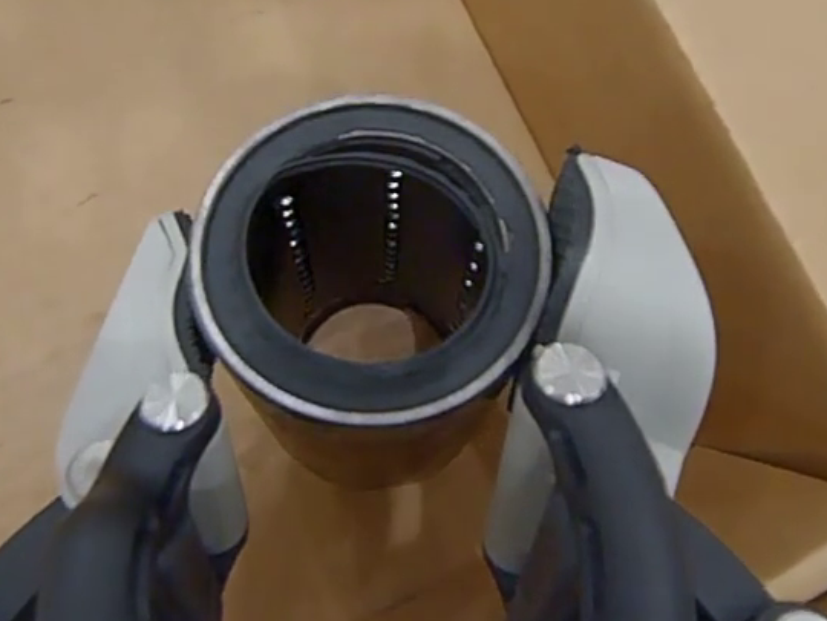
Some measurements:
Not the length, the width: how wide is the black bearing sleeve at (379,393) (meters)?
Around 0.052 meters, I'd say.
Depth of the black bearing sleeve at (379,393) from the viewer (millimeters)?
That's 98 millimeters.
